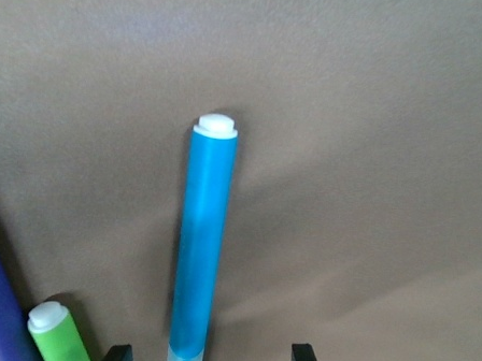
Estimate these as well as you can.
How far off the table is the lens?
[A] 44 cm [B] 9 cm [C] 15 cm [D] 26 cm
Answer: C
